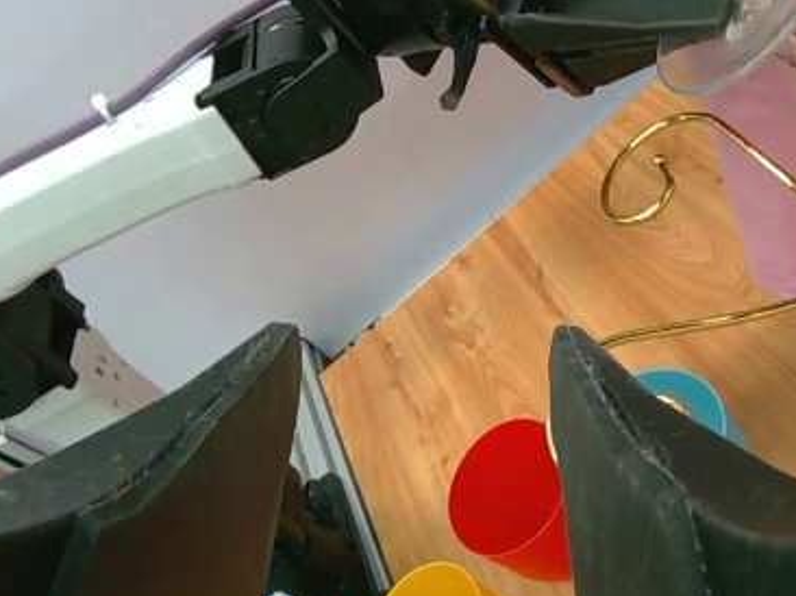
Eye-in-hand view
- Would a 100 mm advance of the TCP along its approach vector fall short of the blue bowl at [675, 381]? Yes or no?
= yes
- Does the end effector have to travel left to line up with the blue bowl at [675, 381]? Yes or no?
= no
